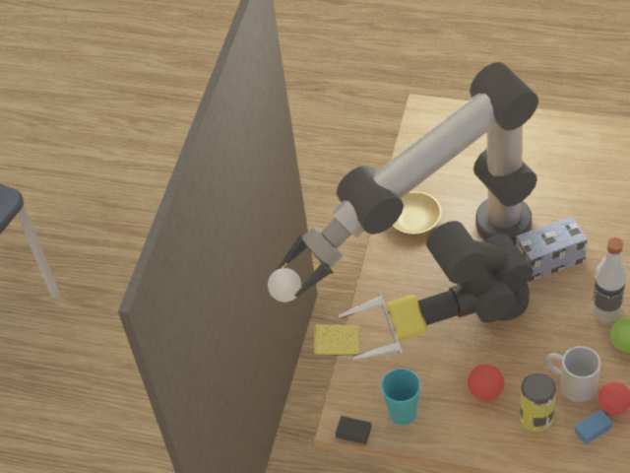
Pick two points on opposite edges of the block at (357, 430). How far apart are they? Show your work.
Actual size ≈ 6.5 cm
Edges: (337, 426), (369, 433)
Apparent size = √((369 − 337)² + (433 − 426)²) = 33 px
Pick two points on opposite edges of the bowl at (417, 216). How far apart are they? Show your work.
Actual size ≈ 10.1 cm
Edges: (412, 234), (425, 193)
Apparent size = √((425 − 412)² + (234 − 193)²) = 43 px
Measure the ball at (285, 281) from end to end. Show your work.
Actual size ≈ 6.4 cm
Edges: (277, 298), (291, 269)
Apparent size = √((291 − 277)² + (298 − 269)²) = 32 px
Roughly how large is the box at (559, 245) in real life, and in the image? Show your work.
Actual size ≈ 13.7 cm
Edges: (524, 258), (585, 236)
Apparent size = √((585 − 524)² + (258 − 236)²) = 65 px
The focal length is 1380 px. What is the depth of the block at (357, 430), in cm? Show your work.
Distance = focal length × actual size ÷ apparent size = 1380 × 6.5 ÷ 33 = 271.8 cm
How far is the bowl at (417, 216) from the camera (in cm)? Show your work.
Distance = focal length × actual size ÷ apparent size = 1380 × 10.1 ÷ 43 = 324.1 cm
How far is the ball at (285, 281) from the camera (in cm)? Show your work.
Distance = focal length × actual size ÷ apparent size = 1380 × 6.4 ÷ 32 = 276.0 cm
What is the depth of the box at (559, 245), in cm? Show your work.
Distance = focal length × actual size ÷ apparent size = 1380 × 13.7 ÷ 65 = 290.9 cm
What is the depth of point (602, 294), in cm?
278.7
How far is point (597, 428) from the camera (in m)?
2.683
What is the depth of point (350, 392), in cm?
281.1
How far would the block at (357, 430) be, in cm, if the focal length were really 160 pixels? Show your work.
Distance = focal length × actual size ÷ apparent size = 160 × 6.5 ÷ 33 = 31.5 cm
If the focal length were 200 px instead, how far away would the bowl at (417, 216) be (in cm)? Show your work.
Distance = focal length × actual size ÷ apparent size = 200 × 10.1 ÷ 43 = 47.0 cm
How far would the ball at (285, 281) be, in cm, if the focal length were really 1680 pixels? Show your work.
Distance = focal length × actual size ÷ apparent size = 1680 × 6.4 ÷ 32 = 336.0 cm
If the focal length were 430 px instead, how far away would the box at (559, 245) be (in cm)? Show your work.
Distance = focal length × actual size ÷ apparent size = 430 × 13.7 ÷ 65 = 90.6 cm
